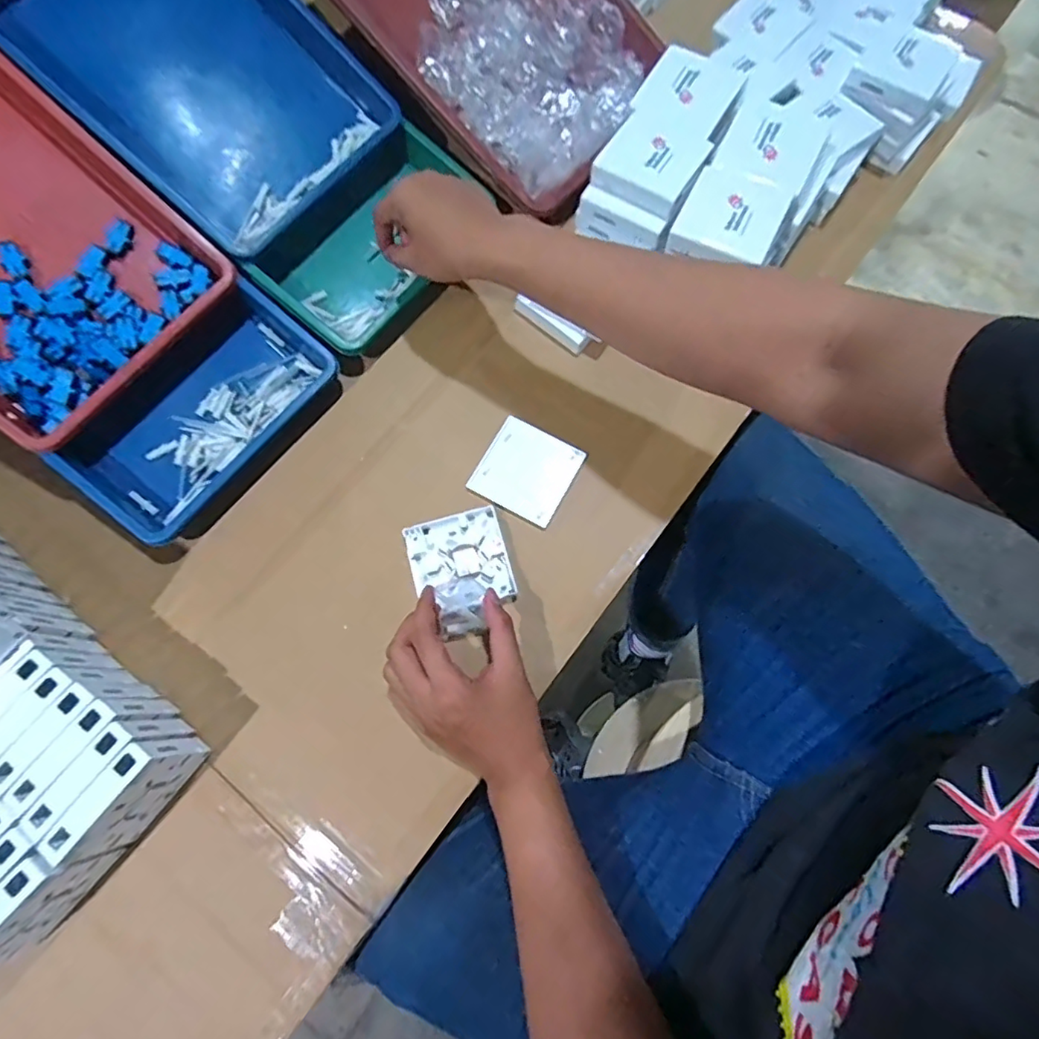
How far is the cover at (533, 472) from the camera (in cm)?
55.6
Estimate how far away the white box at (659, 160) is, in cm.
54.2
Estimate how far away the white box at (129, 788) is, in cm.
43.7
